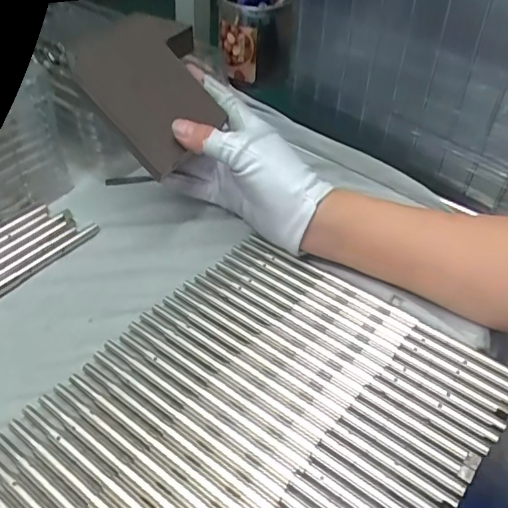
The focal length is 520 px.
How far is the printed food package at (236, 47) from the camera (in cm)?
56.3
